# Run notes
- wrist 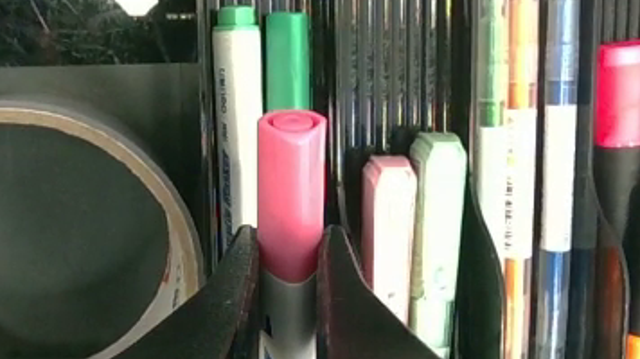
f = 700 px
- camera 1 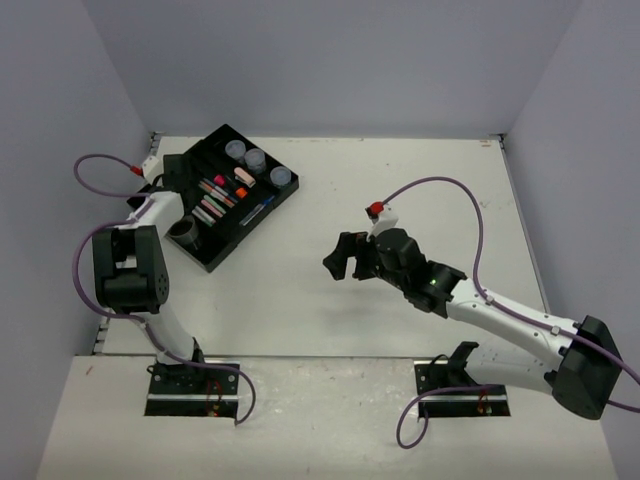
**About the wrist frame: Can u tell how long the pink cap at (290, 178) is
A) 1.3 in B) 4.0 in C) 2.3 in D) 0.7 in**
A

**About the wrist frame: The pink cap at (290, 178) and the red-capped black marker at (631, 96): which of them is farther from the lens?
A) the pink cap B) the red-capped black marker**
B

